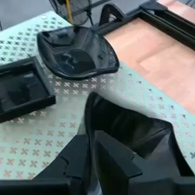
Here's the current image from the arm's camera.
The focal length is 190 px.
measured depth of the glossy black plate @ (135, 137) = 203 mm.
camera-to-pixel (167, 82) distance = 460 mm.
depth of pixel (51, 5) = 1839 mm.
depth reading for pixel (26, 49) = 264 mm.
